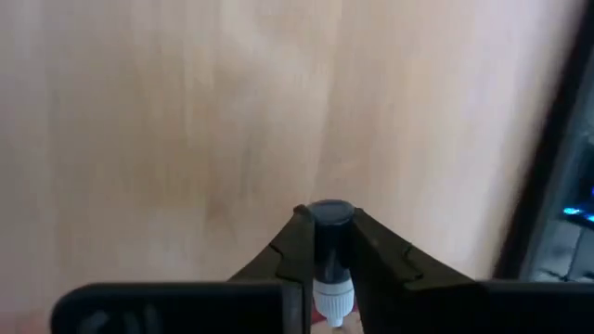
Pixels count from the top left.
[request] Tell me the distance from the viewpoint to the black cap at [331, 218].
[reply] 9.2 centimetres
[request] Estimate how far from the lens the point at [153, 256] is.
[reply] 10.8 centimetres
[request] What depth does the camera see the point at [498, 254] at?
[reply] 20.4 centimetres
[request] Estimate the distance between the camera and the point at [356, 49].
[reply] 12.1 centimetres
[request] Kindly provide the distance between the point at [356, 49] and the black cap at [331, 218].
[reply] 7.1 centimetres
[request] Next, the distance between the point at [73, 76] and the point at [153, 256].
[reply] 6.4 centimetres
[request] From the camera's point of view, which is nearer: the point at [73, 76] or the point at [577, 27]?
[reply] The point at [73, 76]
